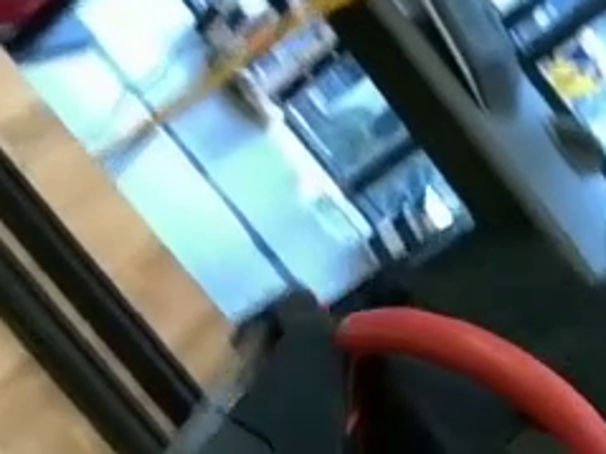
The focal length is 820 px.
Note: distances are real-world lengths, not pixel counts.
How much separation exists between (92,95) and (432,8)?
1.640 m

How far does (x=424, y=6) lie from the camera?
818 millimetres

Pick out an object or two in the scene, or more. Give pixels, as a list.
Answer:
- red wire (432,346)

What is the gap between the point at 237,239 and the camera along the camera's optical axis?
7.914 feet

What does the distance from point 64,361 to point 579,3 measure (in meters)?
2.940

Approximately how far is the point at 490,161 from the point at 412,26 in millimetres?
149

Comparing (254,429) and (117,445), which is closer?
(254,429)

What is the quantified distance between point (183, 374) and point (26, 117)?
0.705ft

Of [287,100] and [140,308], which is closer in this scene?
[140,308]

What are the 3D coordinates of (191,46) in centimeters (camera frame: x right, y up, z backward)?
(-42.2, 67.3, -303.1)

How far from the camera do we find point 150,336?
0.504 meters

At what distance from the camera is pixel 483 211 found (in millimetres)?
814

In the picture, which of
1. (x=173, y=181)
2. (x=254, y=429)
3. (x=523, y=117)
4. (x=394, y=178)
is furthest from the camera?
(x=394, y=178)

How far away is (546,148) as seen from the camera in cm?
95.0

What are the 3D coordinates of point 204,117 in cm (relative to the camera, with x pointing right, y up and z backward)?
(-33.7, 36.6, -273.3)

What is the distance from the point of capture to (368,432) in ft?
0.288

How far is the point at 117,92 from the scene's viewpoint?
241.0 cm

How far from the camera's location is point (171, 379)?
499 millimetres
